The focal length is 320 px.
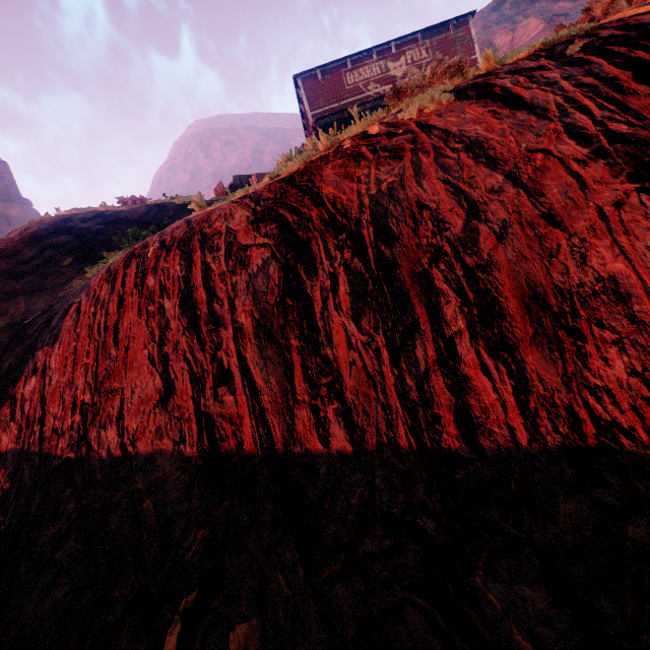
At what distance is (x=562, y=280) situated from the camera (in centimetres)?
282

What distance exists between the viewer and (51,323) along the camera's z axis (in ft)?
20.2

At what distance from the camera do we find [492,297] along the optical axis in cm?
287

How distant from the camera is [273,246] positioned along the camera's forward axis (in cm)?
375

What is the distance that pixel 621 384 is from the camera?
2523 millimetres

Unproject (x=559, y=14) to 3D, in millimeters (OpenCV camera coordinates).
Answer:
(27012, -35801, 37500)

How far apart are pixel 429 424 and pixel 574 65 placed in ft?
14.6

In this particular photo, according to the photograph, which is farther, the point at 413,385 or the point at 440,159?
the point at 440,159

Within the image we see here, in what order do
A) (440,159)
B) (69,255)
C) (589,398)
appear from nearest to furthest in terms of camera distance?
(589,398), (440,159), (69,255)

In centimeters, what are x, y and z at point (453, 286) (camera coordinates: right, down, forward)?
(122, -36, 308)

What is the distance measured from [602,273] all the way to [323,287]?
245cm

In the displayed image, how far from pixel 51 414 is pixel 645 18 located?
9421mm

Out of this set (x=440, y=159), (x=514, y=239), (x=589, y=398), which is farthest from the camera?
(x=440, y=159)

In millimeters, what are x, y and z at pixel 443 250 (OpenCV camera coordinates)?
(1153, -728, 3168)

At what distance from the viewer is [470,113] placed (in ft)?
12.6

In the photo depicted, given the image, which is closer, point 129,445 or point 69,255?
point 129,445

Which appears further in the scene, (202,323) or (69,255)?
(69,255)

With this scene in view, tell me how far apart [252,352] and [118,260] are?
377 centimetres

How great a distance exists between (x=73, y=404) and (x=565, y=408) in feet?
19.2

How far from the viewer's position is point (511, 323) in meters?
2.79

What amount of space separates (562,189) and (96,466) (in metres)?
5.79

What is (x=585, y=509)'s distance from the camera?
7.73ft

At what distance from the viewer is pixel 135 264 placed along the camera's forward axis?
16.3ft
